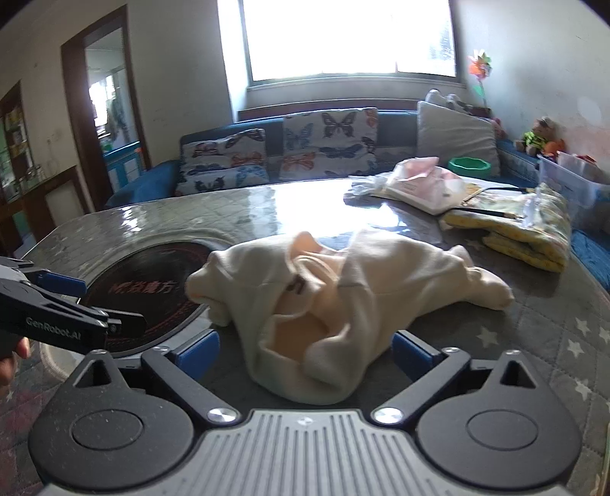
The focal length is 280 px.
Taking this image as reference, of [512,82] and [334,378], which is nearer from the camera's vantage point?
[334,378]

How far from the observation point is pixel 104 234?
1.654 feet

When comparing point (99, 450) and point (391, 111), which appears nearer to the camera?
point (99, 450)

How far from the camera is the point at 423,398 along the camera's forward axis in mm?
62

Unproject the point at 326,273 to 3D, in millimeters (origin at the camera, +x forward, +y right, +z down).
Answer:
(228, 17, 8)

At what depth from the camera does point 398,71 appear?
217.0 centimetres

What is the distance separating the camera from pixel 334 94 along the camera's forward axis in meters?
2.19

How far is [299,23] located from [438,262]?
2889 mm

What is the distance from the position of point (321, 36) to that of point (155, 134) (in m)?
1.77

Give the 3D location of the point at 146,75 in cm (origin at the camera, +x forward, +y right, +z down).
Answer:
(160.0, -125.5, -147.8)

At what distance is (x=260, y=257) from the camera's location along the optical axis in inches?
8.72

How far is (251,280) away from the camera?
0.22 metres

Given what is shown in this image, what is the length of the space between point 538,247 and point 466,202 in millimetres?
155

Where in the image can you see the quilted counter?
(553, 336)

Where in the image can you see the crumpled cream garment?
(336, 290)

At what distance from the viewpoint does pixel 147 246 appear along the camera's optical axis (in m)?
0.43

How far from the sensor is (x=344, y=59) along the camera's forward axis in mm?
2168

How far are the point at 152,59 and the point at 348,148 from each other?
1.70 metres

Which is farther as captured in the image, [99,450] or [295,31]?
[295,31]
